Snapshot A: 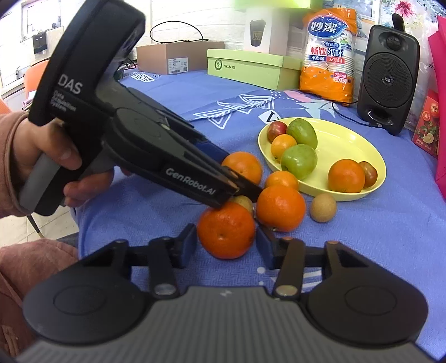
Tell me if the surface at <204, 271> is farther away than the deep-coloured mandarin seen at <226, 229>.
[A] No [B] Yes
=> B
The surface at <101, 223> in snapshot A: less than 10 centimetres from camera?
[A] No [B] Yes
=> A
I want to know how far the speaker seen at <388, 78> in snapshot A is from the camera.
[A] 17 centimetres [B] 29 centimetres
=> B
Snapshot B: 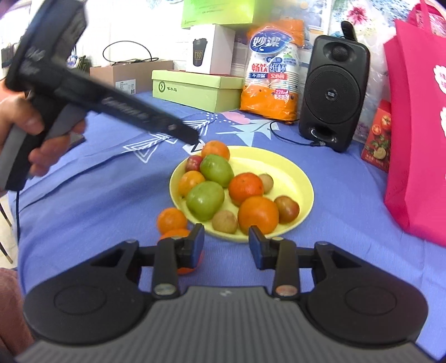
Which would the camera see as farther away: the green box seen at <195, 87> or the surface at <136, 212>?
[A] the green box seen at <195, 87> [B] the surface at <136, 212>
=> A
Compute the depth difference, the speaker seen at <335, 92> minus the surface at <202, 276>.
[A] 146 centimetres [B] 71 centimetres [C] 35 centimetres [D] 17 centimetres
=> D
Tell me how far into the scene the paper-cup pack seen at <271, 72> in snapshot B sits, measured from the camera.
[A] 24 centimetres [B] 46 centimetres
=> B
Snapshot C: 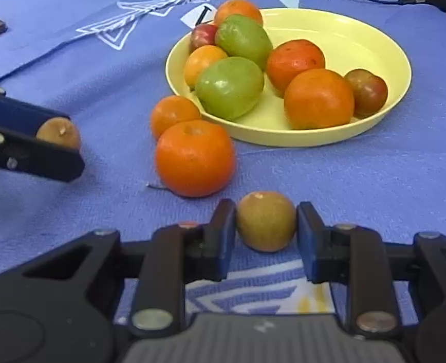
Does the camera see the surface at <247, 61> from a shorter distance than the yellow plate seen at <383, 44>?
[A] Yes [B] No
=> A
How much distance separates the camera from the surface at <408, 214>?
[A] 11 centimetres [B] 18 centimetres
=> B
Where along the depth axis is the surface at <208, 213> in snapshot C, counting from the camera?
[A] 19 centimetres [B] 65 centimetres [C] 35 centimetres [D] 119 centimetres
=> A
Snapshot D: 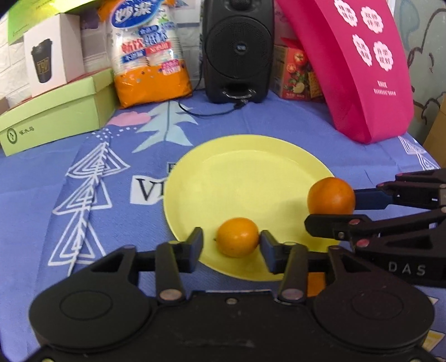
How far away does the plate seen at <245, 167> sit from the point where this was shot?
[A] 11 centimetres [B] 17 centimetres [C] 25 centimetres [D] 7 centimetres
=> C
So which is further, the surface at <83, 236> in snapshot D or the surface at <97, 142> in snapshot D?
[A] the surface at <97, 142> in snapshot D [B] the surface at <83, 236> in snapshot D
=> A
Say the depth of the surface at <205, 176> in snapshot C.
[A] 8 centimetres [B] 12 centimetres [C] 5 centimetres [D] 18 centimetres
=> D
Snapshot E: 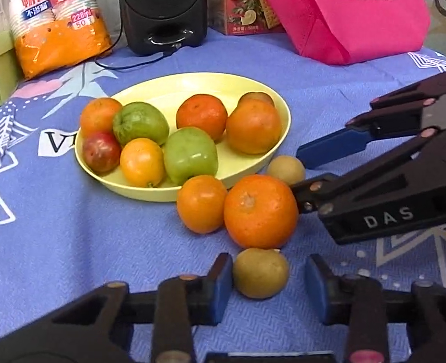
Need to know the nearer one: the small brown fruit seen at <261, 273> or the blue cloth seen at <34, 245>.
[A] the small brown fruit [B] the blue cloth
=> A
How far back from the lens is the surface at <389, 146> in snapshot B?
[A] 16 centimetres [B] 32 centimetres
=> B
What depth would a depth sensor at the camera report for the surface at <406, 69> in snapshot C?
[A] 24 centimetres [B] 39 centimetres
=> A
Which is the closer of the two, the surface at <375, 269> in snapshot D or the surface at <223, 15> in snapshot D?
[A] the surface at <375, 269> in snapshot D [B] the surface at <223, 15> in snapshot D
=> A
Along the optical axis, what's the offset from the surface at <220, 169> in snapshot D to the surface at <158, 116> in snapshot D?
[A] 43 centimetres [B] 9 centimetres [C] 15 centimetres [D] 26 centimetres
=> B
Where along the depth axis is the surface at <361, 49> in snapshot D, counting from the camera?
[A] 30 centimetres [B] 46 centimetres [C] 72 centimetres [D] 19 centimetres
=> A
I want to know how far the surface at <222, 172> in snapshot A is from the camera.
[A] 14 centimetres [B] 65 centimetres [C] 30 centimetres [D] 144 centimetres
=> A
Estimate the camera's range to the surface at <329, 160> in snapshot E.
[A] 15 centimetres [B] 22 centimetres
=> B
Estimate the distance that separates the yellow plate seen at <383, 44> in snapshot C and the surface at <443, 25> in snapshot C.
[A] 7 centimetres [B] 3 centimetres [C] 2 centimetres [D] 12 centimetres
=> D
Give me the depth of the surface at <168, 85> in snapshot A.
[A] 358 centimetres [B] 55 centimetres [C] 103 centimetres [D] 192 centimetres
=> B
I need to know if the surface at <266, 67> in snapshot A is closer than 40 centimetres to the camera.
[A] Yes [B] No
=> B
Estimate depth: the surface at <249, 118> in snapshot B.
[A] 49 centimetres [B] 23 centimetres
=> A
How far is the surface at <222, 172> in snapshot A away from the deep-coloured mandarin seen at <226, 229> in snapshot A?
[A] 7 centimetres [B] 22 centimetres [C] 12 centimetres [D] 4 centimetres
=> D
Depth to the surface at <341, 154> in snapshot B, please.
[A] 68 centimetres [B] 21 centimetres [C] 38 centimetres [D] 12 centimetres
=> C
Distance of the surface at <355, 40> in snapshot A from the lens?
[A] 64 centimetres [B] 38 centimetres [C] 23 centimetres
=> B
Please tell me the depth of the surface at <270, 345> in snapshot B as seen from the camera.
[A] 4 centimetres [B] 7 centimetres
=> A
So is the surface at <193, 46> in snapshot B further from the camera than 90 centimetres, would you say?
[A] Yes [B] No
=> B
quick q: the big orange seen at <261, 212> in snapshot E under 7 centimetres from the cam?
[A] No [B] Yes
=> A
